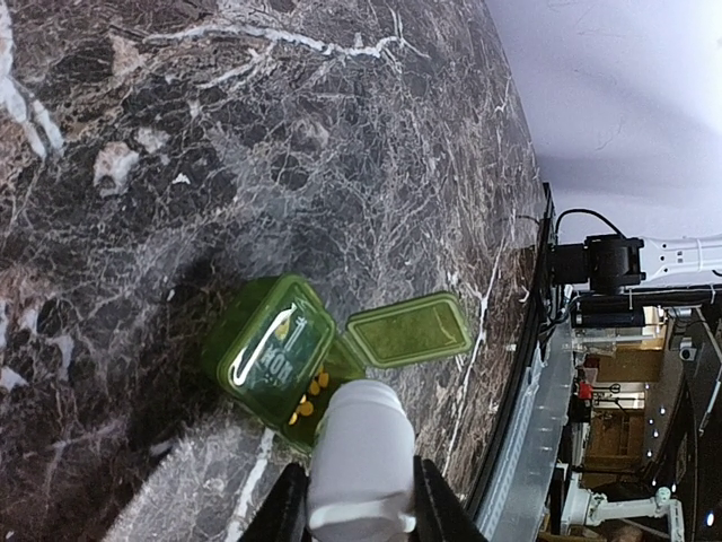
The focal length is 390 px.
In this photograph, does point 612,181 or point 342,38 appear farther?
point 612,181

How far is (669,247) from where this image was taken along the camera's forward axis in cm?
41.5

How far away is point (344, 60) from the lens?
7.04 inches

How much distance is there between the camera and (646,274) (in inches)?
17.09

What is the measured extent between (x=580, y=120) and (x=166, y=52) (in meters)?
0.70

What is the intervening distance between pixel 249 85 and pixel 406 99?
0.13 m

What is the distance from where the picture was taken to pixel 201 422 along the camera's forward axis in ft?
0.36

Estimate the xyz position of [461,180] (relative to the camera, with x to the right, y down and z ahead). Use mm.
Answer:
(87, -73, 291)

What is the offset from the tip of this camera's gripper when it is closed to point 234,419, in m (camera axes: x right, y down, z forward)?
(-0.042, -0.005, 0.027)

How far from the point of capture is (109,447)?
0.09 metres

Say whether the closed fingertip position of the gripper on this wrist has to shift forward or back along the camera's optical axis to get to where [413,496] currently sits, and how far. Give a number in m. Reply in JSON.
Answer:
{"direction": "back", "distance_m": 0.018}

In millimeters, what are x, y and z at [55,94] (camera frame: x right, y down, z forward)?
(-80, -48, 76)

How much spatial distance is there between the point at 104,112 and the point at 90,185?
0.02 m

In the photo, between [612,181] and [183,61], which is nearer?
[183,61]

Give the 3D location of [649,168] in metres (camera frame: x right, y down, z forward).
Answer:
(0.551, -0.192, 0.551)

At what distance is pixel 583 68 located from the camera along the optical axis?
1.684ft

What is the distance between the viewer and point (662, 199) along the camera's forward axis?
1.856 ft

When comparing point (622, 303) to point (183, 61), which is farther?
point (622, 303)

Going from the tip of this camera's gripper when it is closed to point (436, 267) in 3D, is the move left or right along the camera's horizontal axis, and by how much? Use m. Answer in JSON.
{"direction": "right", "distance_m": 0.052}

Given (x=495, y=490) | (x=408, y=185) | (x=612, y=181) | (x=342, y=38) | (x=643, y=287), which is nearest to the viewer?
(x=342, y=38)

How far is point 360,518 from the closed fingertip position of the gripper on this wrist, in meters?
0.02

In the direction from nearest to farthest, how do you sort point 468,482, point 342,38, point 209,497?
point 209,497 → point 342,38 → point 468,482

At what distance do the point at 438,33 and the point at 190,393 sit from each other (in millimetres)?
329

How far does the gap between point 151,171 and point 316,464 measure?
0.09 m

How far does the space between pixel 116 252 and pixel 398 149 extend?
16.5cm

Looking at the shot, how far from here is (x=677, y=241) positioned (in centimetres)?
41.5

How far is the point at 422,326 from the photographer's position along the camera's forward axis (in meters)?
0.13
